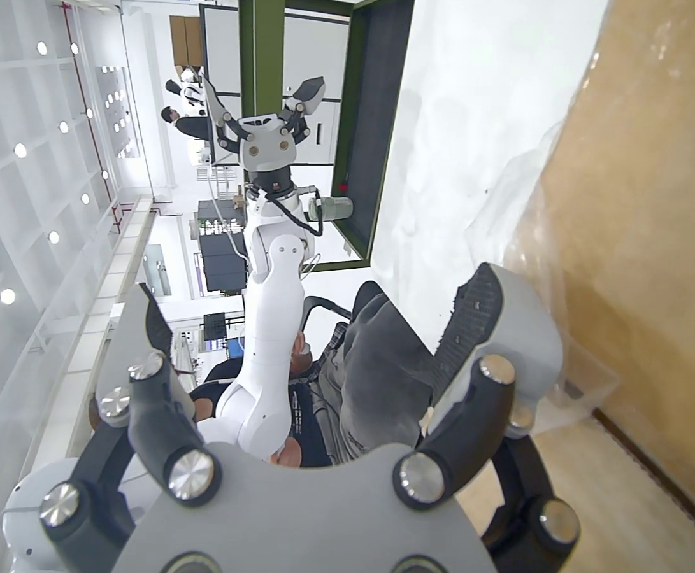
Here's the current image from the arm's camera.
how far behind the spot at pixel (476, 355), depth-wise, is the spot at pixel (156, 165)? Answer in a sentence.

Along the optical axis, the spot at pixel (156, 165) is offset behind the spot at pixel (476, 355) by 5626 mm.

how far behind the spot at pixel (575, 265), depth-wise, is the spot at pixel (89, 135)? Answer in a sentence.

Along the optical axis, the spot at pixel (89, 135) is offset behind the spot at pixel (575, 265) by 5161 mm.

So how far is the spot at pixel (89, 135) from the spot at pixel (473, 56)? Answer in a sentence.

The straight-line distance between the spot at pixel (89, 135) and the spot at pixel (473, 56) is 7843 mm.

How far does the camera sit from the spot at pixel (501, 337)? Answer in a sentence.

From the viewpoint of this photo, the spot at pixel (501, 337) is 81 mm away.

